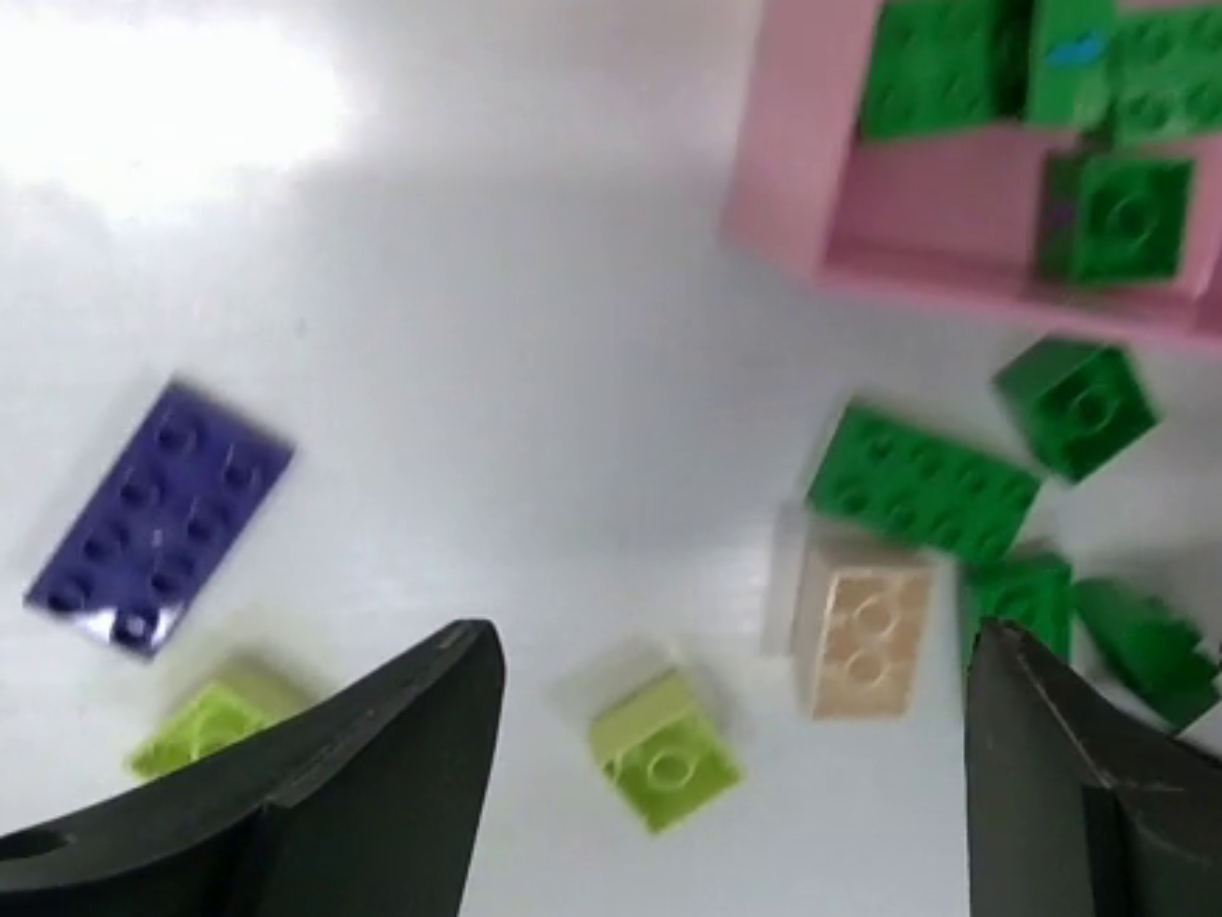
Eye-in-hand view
If a vertical crop line were drawn between the dark green lego at (1150,646) and the purple brick at (197,469), which side, left or right, should you keep to retain the purple brick at (197,469)?
a) left b) right
a
To blur out the dark green lego at (1150,646) for privacy, which half of the image should I blur, left or right?
a) left b) right
b
Which of the purple brick at (197,469) or the green brick at (1114,208) would come nearer the other if slid leftward in the camera's view?
a) the purple brick b) the green brick
b
